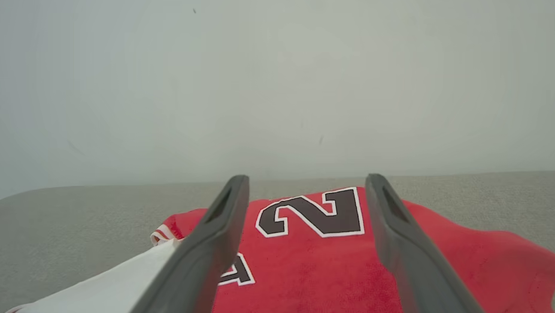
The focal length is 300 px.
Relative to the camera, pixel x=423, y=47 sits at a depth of 41.8 cm.
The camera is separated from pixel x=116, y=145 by 66.5 cm.
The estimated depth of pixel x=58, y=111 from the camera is 66.6 cm.
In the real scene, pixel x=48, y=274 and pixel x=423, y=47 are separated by 54.7 cm, point to point.
